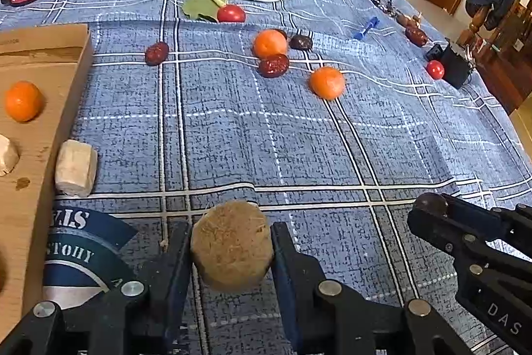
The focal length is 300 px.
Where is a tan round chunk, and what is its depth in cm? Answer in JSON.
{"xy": [232, 244], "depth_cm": 10.1}
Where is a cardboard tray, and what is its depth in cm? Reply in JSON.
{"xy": [71, 96], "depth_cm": 19.4}
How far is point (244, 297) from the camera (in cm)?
15.8
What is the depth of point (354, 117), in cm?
27.6
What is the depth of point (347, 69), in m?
0.31
